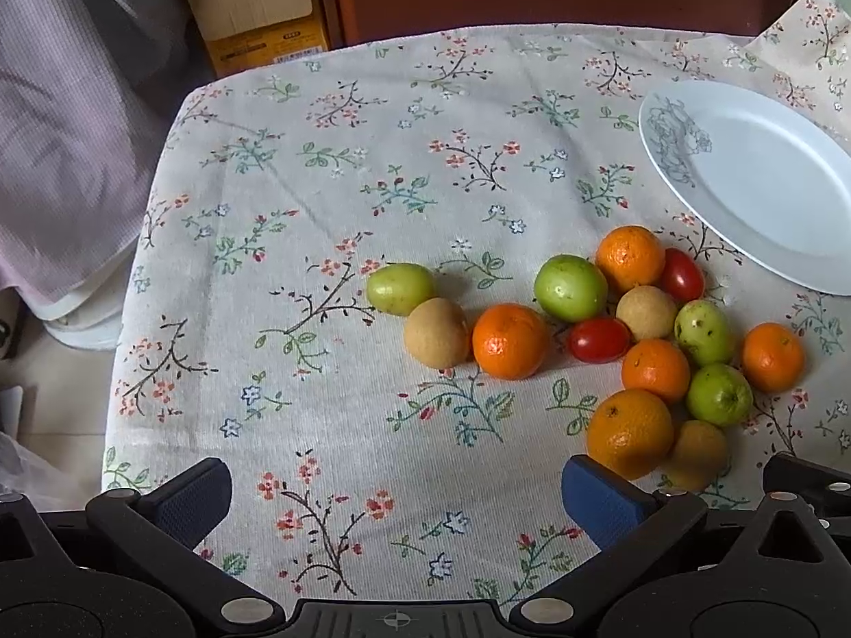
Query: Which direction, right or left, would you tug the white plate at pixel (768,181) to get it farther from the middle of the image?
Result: right
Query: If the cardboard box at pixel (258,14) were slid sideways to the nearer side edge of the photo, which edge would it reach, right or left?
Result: left
